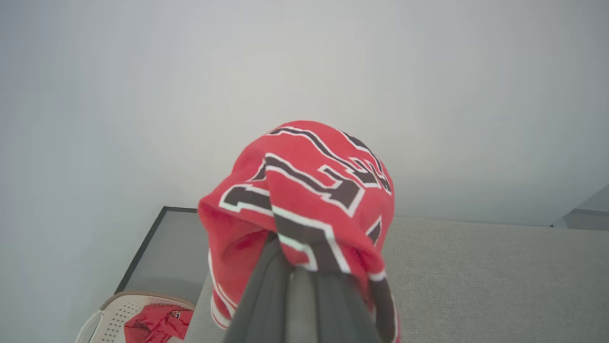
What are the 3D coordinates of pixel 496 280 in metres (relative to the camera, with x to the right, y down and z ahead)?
(0.283, 0.172, 0.330)

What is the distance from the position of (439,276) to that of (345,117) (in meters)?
0.30

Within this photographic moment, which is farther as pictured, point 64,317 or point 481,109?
point 64,317

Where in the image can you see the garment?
[304,181]

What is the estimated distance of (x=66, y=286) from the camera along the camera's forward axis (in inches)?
23.11

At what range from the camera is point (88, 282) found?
0.62m

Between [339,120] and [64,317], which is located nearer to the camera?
[339,120]

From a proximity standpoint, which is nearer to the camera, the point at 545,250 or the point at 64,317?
the point at 545,250

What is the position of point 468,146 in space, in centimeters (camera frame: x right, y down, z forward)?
(32.4, -3.5, 45.3)

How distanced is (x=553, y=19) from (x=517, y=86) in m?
0.10

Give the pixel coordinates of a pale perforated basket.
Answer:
(114, 310)

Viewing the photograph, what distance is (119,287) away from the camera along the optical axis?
0.62 meters

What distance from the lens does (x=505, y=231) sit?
383 mm

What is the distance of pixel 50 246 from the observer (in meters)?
0.54

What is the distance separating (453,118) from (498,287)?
0.913 ft

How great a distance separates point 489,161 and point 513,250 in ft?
0.63

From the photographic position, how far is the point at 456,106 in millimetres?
398

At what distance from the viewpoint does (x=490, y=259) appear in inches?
13.89

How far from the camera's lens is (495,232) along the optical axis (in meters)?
0.38
